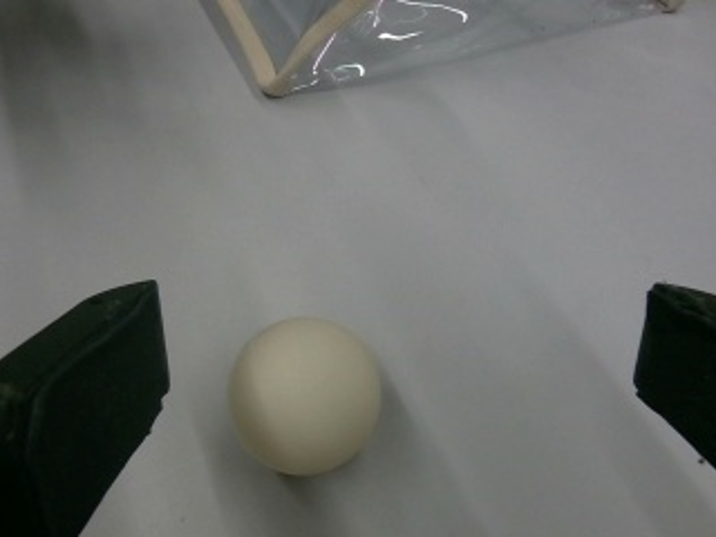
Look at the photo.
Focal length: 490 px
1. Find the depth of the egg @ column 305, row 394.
11.4cm.
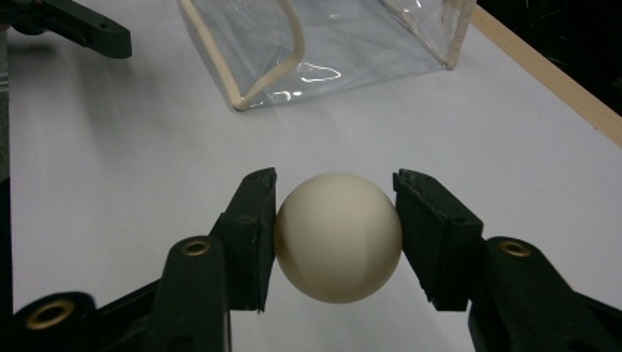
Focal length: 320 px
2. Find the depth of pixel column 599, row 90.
130.0cm.
